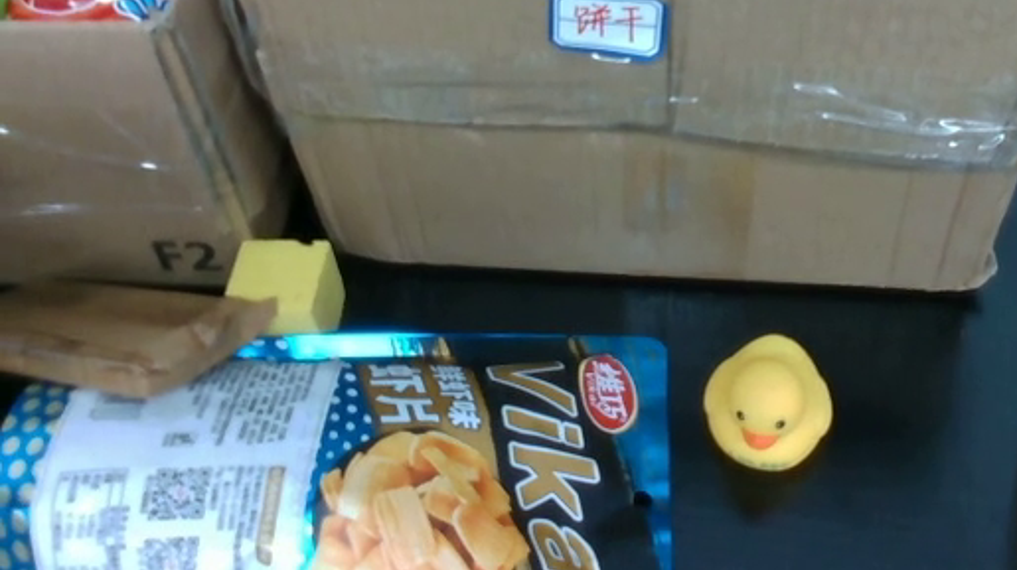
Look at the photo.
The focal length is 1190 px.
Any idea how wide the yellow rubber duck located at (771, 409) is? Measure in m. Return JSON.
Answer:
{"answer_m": 0.046}
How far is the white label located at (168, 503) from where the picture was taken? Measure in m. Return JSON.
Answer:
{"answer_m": 0.394}
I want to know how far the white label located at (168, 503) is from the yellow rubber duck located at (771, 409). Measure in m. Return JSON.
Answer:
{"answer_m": 0.205}
